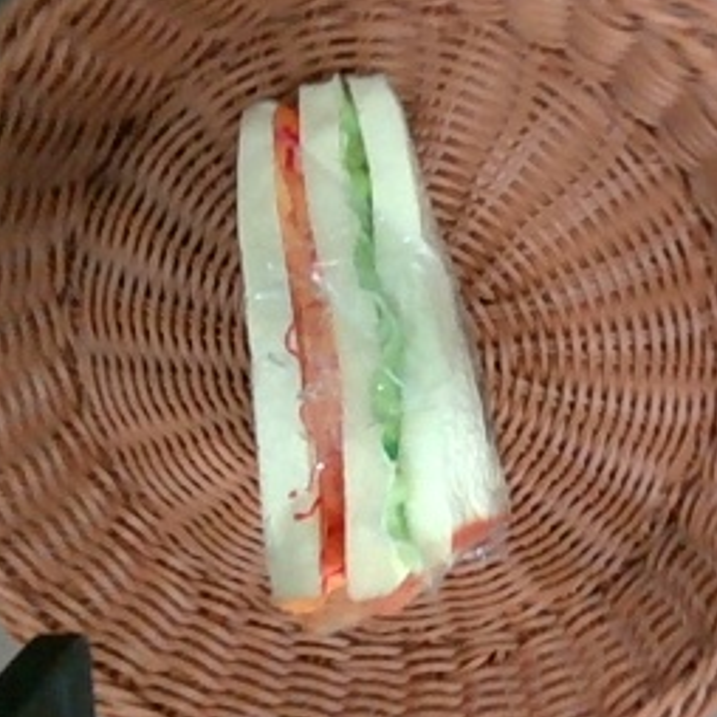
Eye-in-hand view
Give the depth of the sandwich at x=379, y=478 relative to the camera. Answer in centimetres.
25.1
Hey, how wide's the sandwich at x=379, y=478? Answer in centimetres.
5.2
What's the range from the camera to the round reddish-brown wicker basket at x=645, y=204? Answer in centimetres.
34.1
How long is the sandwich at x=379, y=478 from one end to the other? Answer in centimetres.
13.8
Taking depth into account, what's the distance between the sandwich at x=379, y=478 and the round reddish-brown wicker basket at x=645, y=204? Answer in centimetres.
13.5
